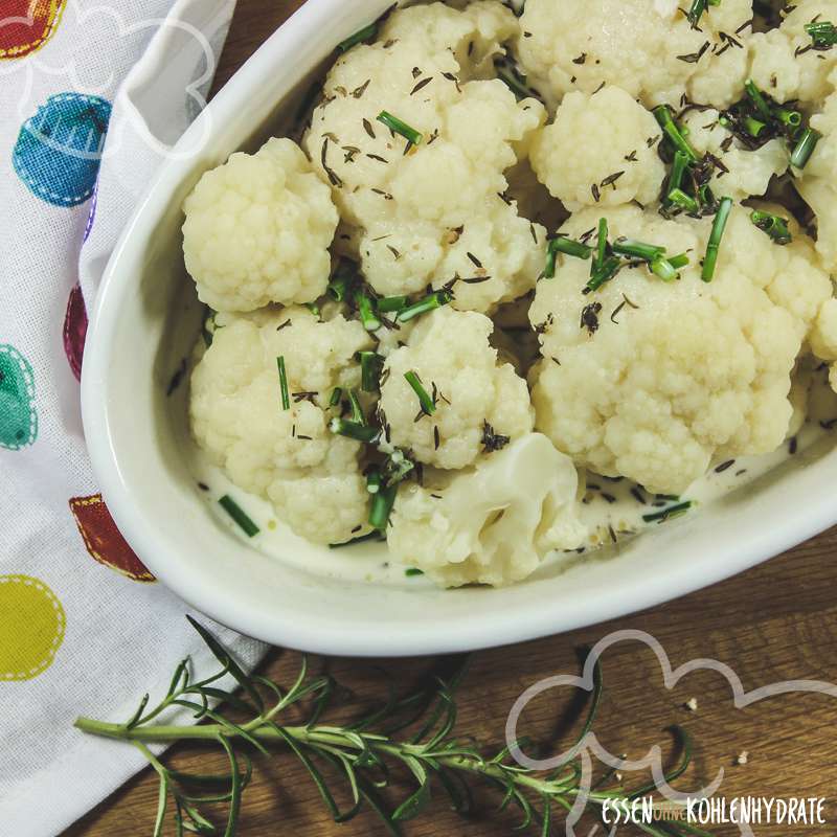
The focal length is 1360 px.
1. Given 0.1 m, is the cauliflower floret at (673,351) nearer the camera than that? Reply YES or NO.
NO
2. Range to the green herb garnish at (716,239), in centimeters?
Around 29.6 cm
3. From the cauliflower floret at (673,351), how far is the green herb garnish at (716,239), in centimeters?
Around 2.6 cm
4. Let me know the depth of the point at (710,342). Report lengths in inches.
Around 11.6 in
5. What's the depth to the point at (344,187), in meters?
Around 0.306 m
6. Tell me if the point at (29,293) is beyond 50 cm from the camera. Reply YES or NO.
NO
